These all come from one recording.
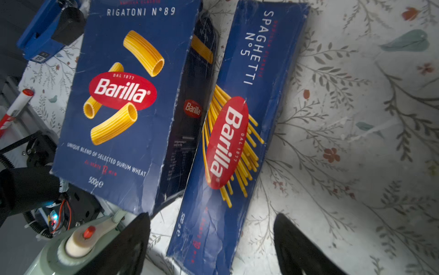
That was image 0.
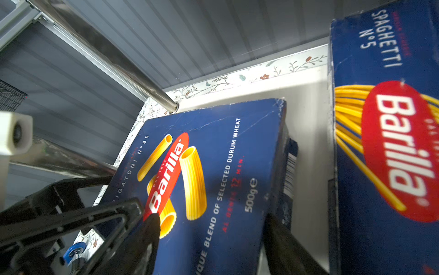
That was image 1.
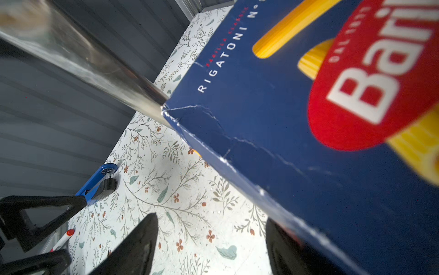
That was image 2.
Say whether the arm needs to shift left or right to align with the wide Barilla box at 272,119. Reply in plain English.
The lateral correction needed for the wide Barilla box at 272,119 is to the right.
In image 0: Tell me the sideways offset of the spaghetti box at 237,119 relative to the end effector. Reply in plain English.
Measured sideways from the fingers, the position of the spaghetti box at 237,119 is 26 mm to the right.
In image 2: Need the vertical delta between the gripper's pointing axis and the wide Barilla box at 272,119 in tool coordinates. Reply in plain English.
In the gripper's frame, the wide Barilla box at 272,119 sits relative to its pointing line, up or down, at 63 mm up.
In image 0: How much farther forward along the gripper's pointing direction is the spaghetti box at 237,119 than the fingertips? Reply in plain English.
Moving straight along its axis, the tool tip reaches the level of the spaghetti box at 237,119 after 71 mm.
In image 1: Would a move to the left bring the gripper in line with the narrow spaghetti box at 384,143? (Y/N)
N
